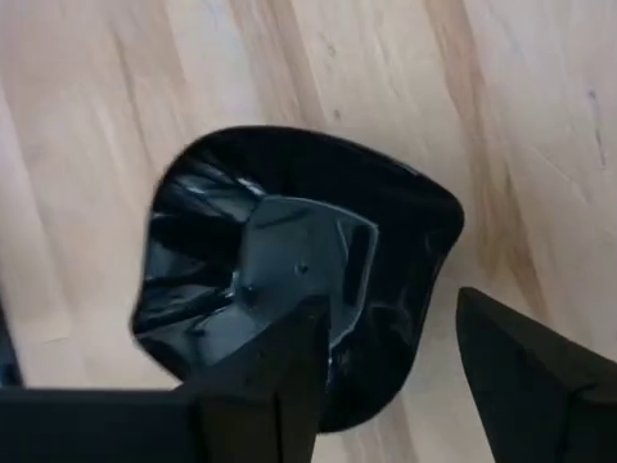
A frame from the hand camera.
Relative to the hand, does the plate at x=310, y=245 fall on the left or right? Left.
